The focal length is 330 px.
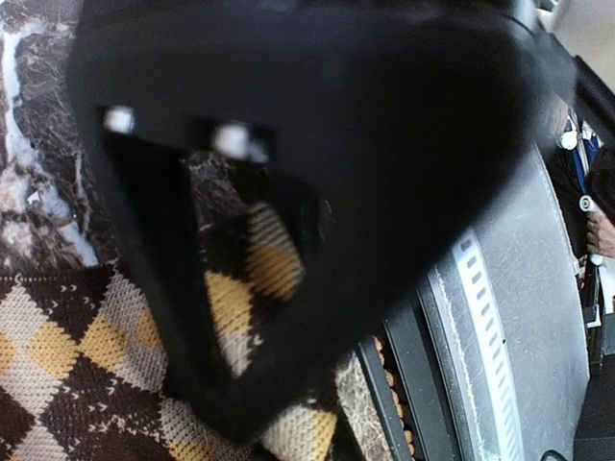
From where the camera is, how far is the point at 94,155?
5.2cm

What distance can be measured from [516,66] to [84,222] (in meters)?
0.099

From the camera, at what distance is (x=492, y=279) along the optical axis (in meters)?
0.197

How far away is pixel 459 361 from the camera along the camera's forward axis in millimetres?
152

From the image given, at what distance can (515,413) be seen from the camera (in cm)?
18.2

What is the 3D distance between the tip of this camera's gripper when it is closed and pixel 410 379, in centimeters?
6.4

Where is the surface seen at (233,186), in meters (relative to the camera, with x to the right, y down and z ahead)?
(-0.022, -0.015, 0.110)

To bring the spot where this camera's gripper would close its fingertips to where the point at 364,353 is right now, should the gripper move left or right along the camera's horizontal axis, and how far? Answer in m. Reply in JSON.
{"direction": "right", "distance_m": 0.023}

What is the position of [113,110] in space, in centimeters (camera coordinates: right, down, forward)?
(-3.1, -2.0, 4.6)

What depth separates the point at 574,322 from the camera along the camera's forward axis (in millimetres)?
352

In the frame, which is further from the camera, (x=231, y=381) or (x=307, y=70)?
(x=231, y=381)

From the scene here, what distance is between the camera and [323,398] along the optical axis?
0.208 ft

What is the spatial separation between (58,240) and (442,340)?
0.168 m

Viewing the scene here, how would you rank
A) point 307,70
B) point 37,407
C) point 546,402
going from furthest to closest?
point 546,402 > point 37,407 > point 307,70

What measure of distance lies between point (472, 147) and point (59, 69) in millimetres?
122

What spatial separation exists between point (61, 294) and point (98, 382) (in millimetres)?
24

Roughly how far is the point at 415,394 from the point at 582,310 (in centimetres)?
52.9

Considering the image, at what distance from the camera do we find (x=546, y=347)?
9.73 inches

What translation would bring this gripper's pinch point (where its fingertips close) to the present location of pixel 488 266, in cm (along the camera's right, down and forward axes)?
(12.6, -3.0, 10.6)

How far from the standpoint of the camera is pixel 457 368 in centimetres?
15.2

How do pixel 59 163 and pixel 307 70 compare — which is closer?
pixel 307 70

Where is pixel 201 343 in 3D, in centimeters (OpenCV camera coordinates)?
(-2.0, 2.3, 6.2)

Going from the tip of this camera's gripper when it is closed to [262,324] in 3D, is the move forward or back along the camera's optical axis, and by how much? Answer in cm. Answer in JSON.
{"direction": "back", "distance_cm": 2.6}

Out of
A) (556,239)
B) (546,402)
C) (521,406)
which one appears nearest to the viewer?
(521,406)

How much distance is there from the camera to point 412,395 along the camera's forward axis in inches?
5.16

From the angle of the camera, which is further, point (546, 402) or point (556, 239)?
point (556, 239)
